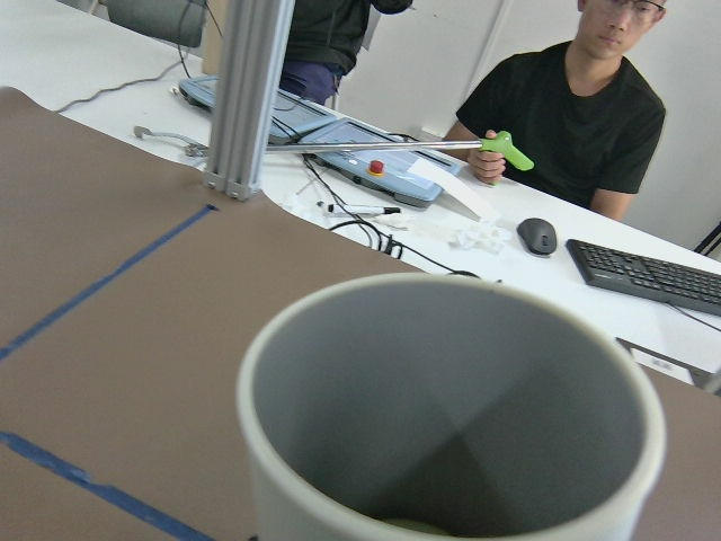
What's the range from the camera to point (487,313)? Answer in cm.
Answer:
approximately 16.1 centimetres
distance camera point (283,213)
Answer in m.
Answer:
approximately 0.664 metres
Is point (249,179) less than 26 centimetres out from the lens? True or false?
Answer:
false
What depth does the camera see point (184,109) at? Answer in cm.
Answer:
approximately 108.3 centimetres
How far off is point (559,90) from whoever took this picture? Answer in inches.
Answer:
approximately 50.7 inches
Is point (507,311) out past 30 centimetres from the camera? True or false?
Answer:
false
